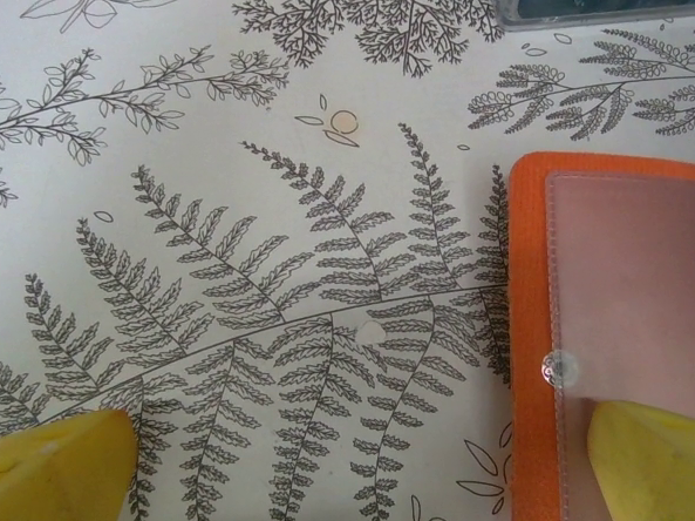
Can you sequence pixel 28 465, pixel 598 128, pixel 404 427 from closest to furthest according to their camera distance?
pixel 28 465, pixel 404 427, pixel 598 128

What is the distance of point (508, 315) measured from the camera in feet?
0.378

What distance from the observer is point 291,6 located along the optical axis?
0.135 metres

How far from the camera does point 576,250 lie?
0.107 m

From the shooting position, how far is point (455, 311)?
11.5 cm

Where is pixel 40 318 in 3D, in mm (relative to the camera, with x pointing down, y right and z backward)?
(14, -75, -111)

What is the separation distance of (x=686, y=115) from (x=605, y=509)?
0.363ft

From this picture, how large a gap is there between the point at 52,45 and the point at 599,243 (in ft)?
0.513

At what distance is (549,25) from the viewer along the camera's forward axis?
0.136 metres

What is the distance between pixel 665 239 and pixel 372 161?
0.246 ft

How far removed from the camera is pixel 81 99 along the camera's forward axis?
0.412 ft

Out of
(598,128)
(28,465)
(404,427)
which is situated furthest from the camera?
(598,128)

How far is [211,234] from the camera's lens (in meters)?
0.118

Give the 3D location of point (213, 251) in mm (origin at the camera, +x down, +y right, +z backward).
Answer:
(-2, -34, -117)

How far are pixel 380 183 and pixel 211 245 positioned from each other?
1.85 inches

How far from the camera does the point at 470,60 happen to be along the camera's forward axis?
0.133 metres

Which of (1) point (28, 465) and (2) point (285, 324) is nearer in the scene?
(1) point (28, 465)

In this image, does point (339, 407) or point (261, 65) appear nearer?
point (339, 407)

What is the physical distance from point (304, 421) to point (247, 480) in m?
0.018

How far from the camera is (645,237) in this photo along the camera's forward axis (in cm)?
10.8

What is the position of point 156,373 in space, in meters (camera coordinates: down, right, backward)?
(0.027, -0.046, -0.109)

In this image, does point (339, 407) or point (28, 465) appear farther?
point (339, 407)

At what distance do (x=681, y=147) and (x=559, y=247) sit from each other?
0.190 ft
